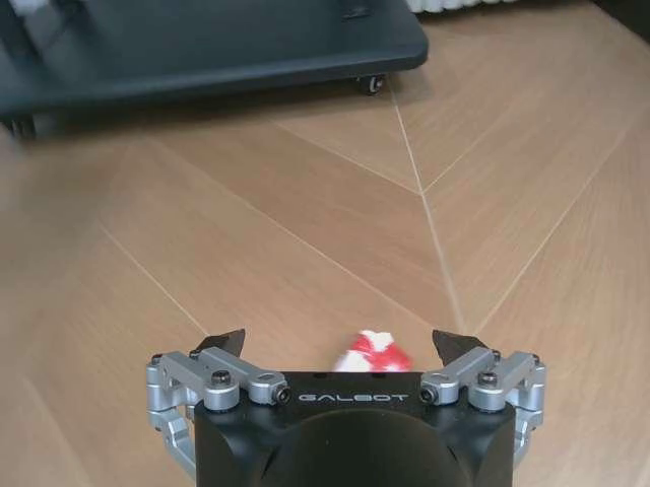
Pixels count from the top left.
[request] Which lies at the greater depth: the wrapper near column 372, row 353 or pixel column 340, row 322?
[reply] pixel column 340, row 322
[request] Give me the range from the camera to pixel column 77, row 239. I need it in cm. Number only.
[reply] 45.4
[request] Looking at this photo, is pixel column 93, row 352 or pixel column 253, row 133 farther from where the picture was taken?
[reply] pixel column 253, row 133
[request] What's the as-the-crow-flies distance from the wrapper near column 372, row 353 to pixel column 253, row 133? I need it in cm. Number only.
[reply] 36.8
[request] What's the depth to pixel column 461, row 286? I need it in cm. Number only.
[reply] 36.9
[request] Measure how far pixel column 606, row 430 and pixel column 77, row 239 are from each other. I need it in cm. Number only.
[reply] 53.2
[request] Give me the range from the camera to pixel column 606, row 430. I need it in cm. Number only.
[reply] 28.3
